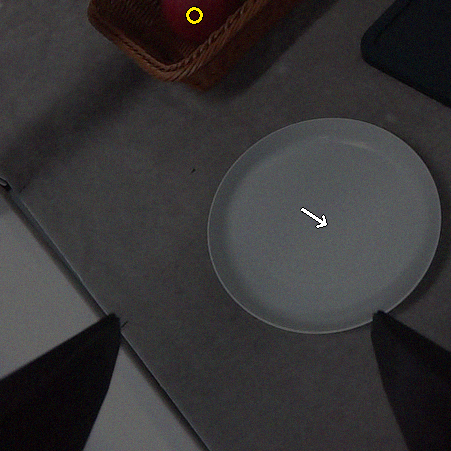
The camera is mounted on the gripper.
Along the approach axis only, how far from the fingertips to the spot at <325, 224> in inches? 8.8
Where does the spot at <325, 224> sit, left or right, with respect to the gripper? right
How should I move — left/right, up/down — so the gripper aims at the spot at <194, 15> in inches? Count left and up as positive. [2.0, 4.4]
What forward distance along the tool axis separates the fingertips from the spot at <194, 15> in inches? 14.2
